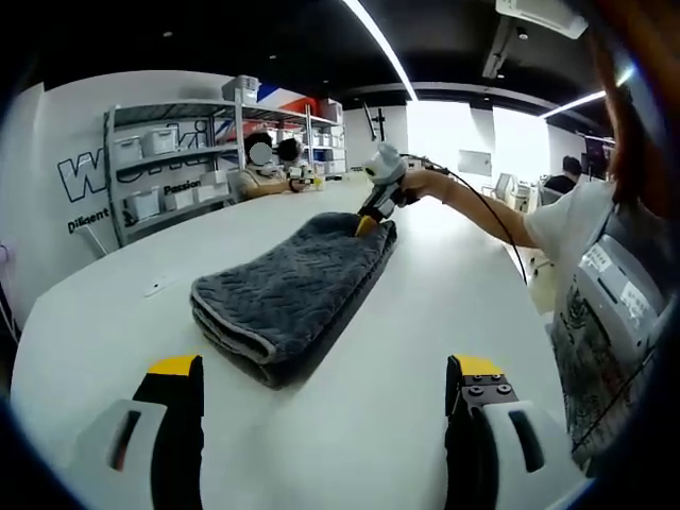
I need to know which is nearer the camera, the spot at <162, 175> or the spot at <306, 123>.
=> spot at <162, 175>
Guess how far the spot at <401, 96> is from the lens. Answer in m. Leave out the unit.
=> 4.23
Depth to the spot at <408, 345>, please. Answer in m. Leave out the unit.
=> 0.20
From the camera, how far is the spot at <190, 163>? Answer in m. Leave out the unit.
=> 2.26
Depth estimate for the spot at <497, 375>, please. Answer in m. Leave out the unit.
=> 0.07
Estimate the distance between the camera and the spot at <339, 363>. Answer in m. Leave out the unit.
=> 0.19
